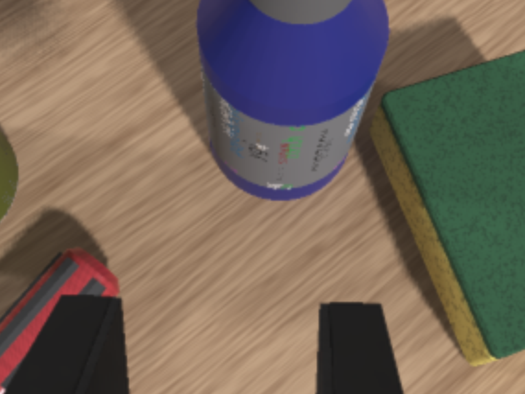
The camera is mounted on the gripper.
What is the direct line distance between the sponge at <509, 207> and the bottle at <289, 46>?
10.4 cm
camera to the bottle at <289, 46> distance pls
18.2 cm
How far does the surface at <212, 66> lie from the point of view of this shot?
19.7 cm
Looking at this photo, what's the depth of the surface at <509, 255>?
23.7 cm
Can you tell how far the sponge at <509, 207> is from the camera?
24.2 cm
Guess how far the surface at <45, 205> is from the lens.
27.1 cm
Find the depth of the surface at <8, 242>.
26.7 cm
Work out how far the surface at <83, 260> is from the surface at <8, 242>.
4.1 cm
